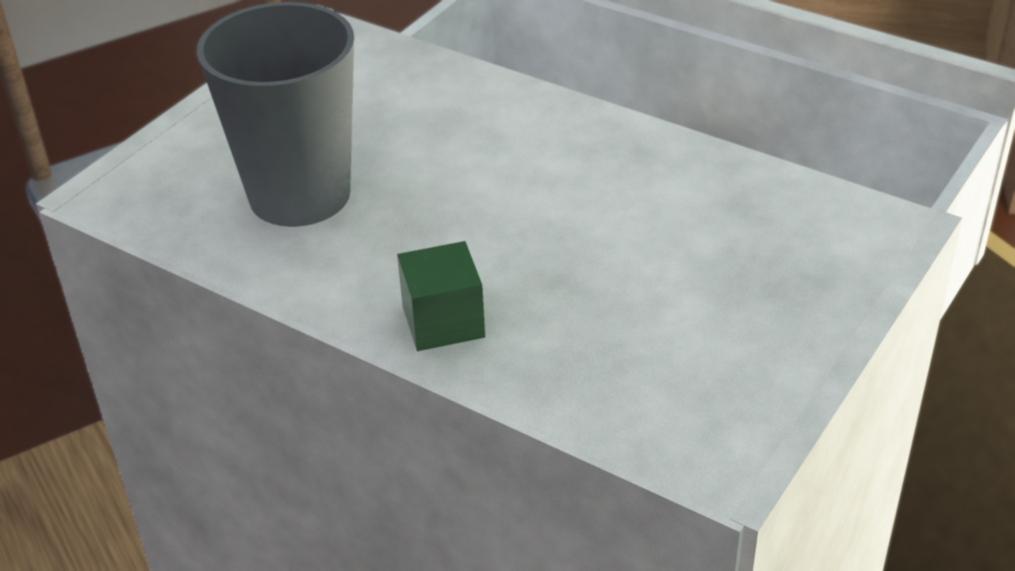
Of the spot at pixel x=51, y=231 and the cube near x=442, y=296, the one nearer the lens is the cube near x=442, y=296.
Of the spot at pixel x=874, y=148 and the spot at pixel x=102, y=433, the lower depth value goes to the spot at pixel x=874, y=148.
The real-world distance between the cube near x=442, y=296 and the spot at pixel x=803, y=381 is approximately 0.160 meters.
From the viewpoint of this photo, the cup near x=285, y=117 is 0.656 meters away.
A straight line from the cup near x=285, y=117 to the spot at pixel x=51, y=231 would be 0.156 meters long.
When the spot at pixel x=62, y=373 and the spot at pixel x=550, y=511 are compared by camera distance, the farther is the spot at pixel x=62, y=373.
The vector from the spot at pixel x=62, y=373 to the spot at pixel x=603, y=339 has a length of 1.936 meters.
